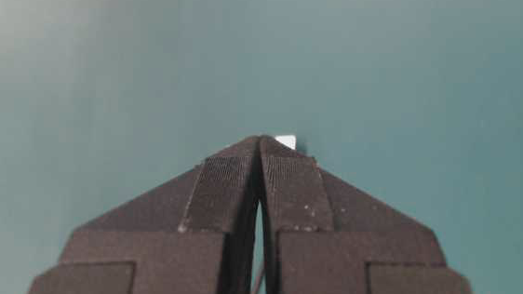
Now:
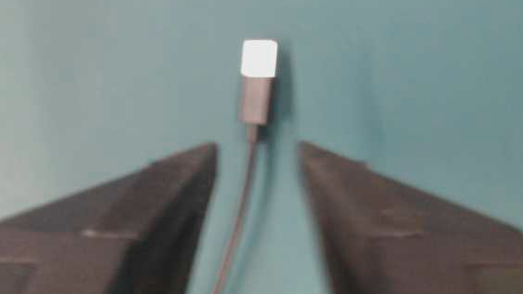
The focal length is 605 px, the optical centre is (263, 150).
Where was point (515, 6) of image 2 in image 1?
[439, 131]
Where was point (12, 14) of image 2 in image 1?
[100, 133]
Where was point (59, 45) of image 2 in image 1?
[130, 153]
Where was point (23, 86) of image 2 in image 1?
[102, 180]
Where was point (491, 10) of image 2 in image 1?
[424, 133]
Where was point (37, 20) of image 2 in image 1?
[117, 137]
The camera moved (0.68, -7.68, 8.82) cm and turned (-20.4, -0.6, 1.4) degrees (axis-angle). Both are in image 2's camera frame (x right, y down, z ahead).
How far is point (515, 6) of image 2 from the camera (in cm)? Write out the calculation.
Match in image 1: (439, 131)
Lens distortion: small
Corrected for the turn = (439, 131) rotated by (20.4, 0.6, -1.4) degrees = (457, -102)
Disparity in y = -102 - 6 = -108 px
Pixels from centre = -102 - 150 = -252 px
Depth = (focal length × move down - pixels from centre × move ahead) / disparity = (605 × (-7.68) - (-252) × 8.82) / (-108) = (-4646.4 - (-2222.64)) / (-108) = -2423.76 / (-108) = 22.4 cm
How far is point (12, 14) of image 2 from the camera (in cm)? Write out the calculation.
Match in image 1: (100, 133)
Lens distortion: small
Corrected for the turn = (100, 133) rotated by (20.4, 0.6, -1.4) degrees = (91, -90)
Disparity in y = -90 - 14 = -104 px
Pixels from centre = -90 - 150 = -240 px
Depth = (focal length × move down - pixels from centre × move ahead) / disparity = (605 × (-7.68) - (-240) × 8.82) / (-104) = (-4646.4 - (-2116.8)) / (-104) = -2529.6 / (-104) = 24.3 cm
